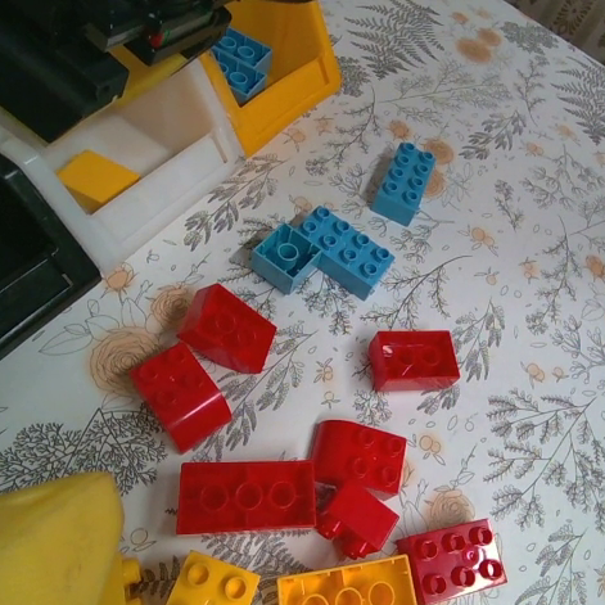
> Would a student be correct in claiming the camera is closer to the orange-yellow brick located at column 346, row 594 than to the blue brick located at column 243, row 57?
yes
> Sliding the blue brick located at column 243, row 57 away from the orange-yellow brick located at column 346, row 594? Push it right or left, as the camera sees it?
left
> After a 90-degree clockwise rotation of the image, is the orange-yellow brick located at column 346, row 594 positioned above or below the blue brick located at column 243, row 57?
below
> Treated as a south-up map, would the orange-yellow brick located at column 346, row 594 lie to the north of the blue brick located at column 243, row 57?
yes
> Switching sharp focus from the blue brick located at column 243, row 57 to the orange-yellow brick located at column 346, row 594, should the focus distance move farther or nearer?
nearer
